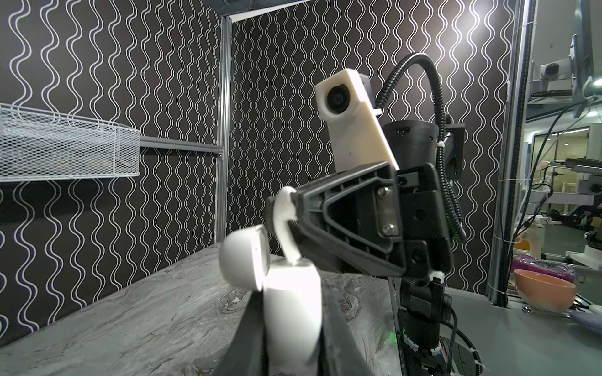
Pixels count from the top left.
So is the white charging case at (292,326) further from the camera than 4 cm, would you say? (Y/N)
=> Y
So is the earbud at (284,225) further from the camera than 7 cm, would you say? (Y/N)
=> Y
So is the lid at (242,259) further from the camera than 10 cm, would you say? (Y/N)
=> N
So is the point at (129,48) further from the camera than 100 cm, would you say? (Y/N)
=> N
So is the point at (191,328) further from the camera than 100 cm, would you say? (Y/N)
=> N
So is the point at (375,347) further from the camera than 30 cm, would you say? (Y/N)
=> Y
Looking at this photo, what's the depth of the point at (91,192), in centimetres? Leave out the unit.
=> 54.9
